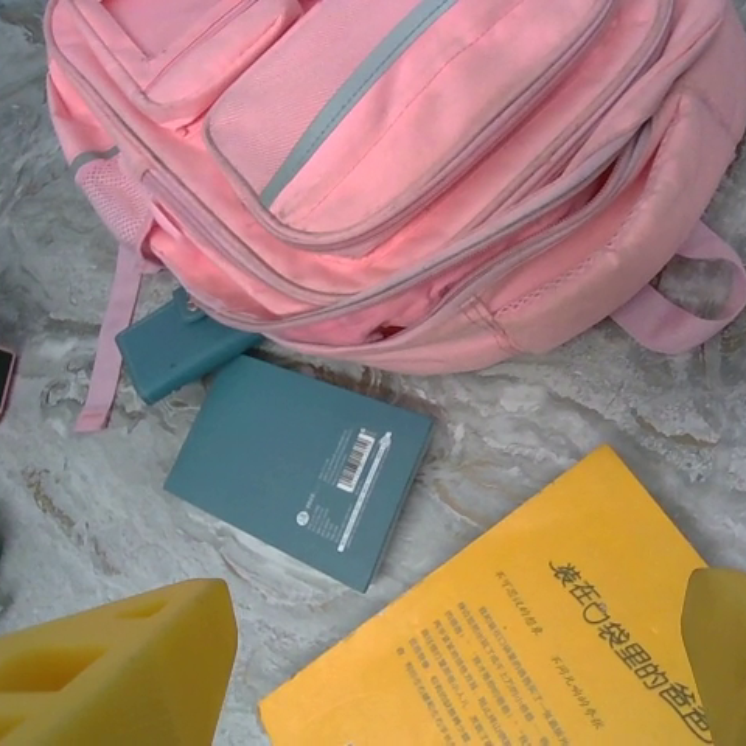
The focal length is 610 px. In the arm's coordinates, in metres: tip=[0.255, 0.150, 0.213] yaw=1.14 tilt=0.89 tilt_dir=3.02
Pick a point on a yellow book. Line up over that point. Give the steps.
Yellow book: pixel (574, 637)
Where the gripper would land: (612, 612)
Offset right in the picture ≈ -0.017 m
Offset up in the picture ≈ -0.009 m
Picture right, in the arm's axes = (cos(yaw), sin(yaw)) = (cos(1.14), sin(1.14)) = (0.418, 0.909)
Picture up, in the arm's axes = (-sin(yaw), cos(yaw)) = (-0.909, 0.418)
Move = offset right × picture right + offset up × picture up = -0.017 × (0.418, 0.909) + (-0.009) × (-0.909, 0.418) = (0.001, -0.019) m
New position = tip + move = (0.255, 0.150) + (0.001, -0.019) = (0.256, 0.131) m
Length of the move = √(0.001² + (-0.019)²) = 0.019 m
Lined up to begin with (within 0.02 m)? 0.019 < 0.02, so yes
